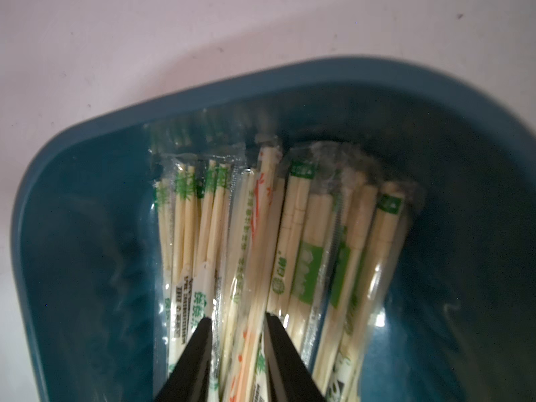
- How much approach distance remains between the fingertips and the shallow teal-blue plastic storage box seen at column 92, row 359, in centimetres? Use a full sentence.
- In the pointing direction, the distance still to close between the jaws and the shallow teal-blue plastic storage box seen at column 92, row 359 is 0.6 cm.
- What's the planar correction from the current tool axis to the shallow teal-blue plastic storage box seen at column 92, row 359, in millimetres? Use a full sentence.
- In the gripper's own frame, pointing the fingers straight at the shallow teal-blue plastic storage box seen at column 92, row 359 calls for a shift of 78 mm to the left and 32 mm down.
